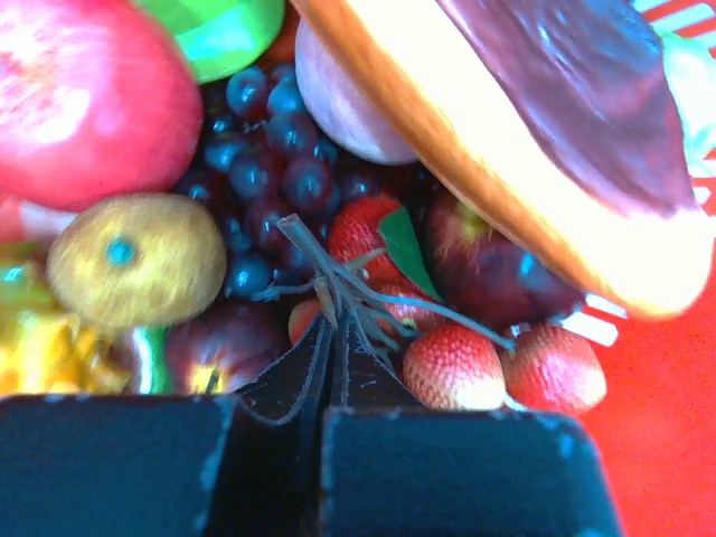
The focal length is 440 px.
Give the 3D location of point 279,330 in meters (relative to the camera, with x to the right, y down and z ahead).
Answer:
(-0.034, 0.026, 0.191)

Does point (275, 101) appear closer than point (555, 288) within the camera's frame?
No

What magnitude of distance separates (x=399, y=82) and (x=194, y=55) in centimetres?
10.8

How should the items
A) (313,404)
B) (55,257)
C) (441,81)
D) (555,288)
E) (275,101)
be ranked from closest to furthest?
(313,404)
(441,81)
(55,257)
(555,288)
(275,101)

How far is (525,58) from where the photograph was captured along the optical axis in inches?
4.73

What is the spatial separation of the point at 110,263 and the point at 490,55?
0.12m

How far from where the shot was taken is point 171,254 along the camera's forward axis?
0.13 m

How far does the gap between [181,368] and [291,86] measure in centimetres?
12.7

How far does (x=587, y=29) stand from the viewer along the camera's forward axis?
129 millimetres

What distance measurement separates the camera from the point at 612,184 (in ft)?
0.42

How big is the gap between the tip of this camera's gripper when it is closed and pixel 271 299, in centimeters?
5.5

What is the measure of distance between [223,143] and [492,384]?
0.456ft

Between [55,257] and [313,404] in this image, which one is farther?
[55,257]

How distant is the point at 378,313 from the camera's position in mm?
161

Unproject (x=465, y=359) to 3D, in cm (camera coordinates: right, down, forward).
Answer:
(3.8, 3.0, 15.1)

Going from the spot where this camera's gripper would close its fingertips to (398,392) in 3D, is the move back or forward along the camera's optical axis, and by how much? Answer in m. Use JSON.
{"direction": "back", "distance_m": 0.067}

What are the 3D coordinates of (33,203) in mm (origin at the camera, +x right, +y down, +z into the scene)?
(-102, -22, 137)

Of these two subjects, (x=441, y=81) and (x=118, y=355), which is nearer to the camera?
(x=441, y=81)

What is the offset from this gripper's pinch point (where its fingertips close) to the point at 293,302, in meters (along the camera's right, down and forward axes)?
(-0.022, -0.004, 0.044)

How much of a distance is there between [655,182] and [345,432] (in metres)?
0.14

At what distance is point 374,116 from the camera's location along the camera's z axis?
0.15m

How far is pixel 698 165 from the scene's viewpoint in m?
0.19

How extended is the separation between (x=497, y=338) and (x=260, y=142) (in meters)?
0.12

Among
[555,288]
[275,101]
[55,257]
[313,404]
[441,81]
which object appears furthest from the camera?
[275,101]

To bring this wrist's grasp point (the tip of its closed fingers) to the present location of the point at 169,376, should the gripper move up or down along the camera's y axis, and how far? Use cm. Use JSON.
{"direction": "down", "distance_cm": 2.8}

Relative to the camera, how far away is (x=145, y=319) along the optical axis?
138 millimetres

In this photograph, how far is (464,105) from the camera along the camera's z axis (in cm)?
11.4
